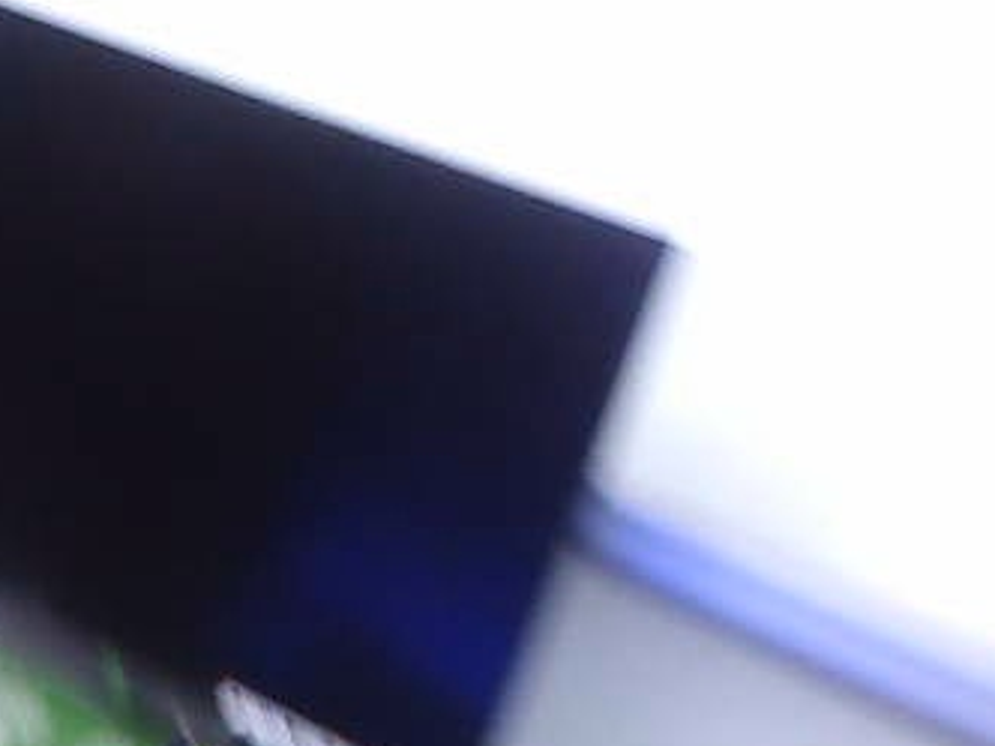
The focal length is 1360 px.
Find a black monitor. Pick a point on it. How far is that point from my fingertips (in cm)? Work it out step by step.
Where the fingertips would meet: pixel (204, 741), depth ≈ 9.6 cm
Black monitor: pixel (169, 399), depth ≈ 69.7 cm
Forward = object depth - fingertip depth = 69.7 - 9.6 = 60.1 cm
Right of the fingertips ≈ -7.4 cm
Down from the fingertips ≈ 5.9 cm
Total distance = √(forward² + right² + down²) = √(60.1² + (-7.4)² + 5.9²) = 60.8 cm
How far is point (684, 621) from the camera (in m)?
0.72
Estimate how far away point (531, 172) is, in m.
0.74
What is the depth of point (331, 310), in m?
0.66
